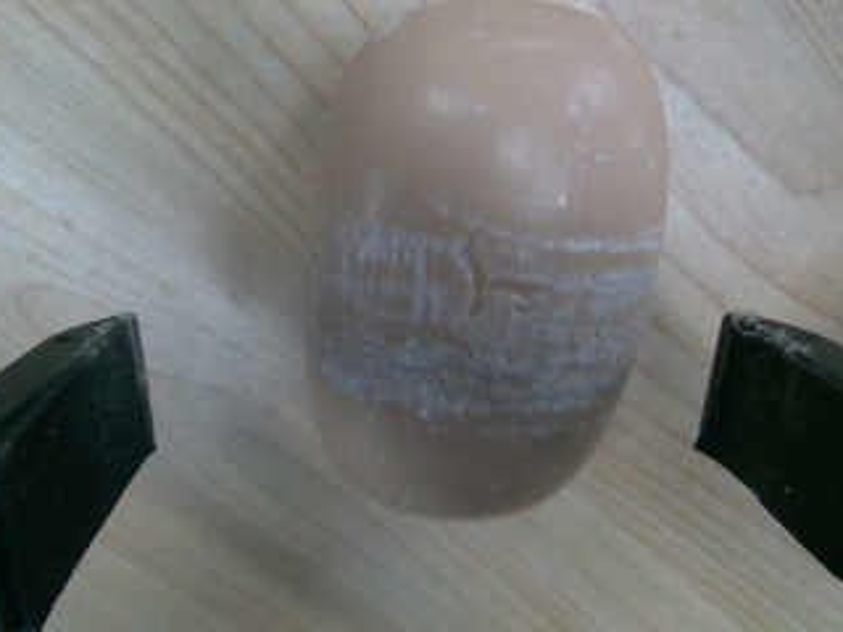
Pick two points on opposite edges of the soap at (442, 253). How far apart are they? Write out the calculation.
Physical span ~ 4.9 cm
Edge pixels: (317, 241), (655, 275)
Span in pixels = sqrt((655 - 317)**2 + (275 - 241)**2) = 340 px
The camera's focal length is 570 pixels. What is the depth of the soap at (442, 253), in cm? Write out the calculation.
Depth = focal length * physical span / span in pixels = 570 * 4.9 / 340 = 8.2 cm
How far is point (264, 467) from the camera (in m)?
0.13
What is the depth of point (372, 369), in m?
0.08
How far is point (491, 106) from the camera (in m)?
0.07
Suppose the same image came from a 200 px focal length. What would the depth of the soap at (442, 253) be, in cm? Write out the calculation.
Depth = focal length * physical span / span in pixels = 200 * 4.9 / 340 = 2.9 cm
